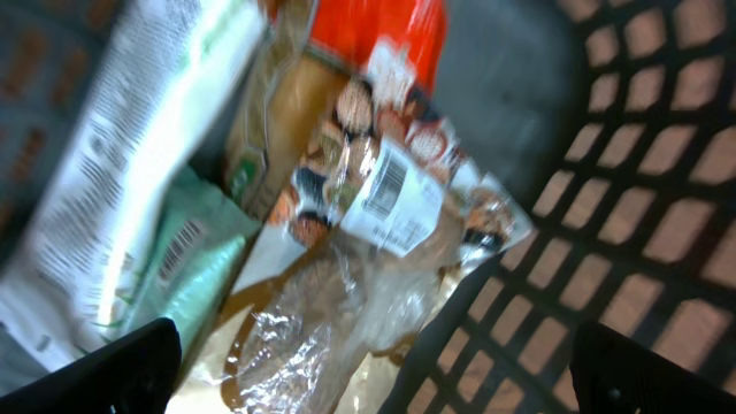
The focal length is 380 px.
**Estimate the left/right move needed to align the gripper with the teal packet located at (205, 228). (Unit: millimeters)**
70 mm to the left.

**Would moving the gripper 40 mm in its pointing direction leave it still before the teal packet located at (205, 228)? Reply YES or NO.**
YES.

